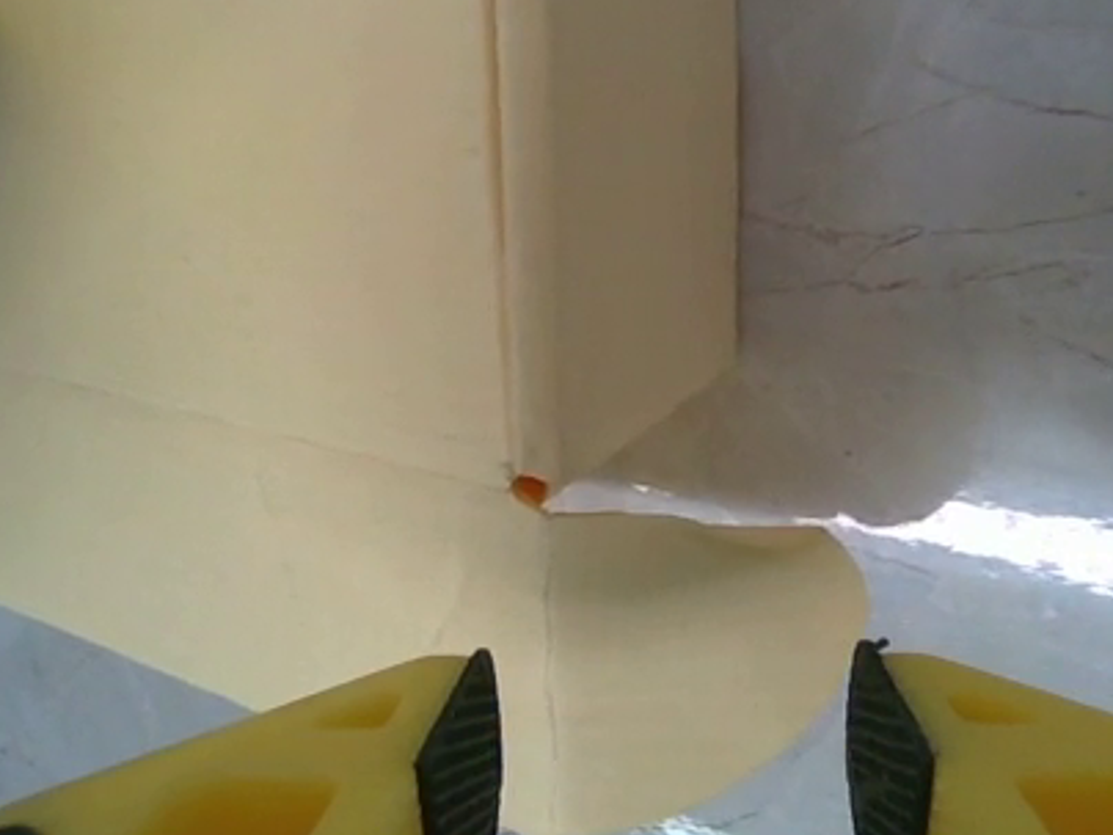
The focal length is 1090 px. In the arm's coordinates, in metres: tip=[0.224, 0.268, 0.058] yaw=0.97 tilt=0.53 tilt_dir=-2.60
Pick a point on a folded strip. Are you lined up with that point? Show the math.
Folded strip: pixel (612, 50)
Going straight down, the gripper lands at: (803, 557)
Gap right in the image ≈ -0.017 m
Gap up in the image ≈ 0.054 m
Image right, in the arm's axes = (cos(yaw), sin(yaw)) = (cos(0.97), sin(0.97)) = (0.565, 0.825)
Image up, in the arm's axes = (-sin(yaw), cos(yaw)) = (-0.825, 0.565)
Move = gap right × image right + gap up × image up = -0.017 × (0.565, 0.825) + 0.054 × (-0.825, 0.565) = (-0.054, 0.016) m
New position = tip + move = (0.224, 0.268) + (-0.054, 0.016) = (0.170, 0.284) m
Distance to move = √((-0.054)² + 0.016²) = 0.056 m
Lined up (within 0.02 m)? 0.056 ≥ 0.02, so no
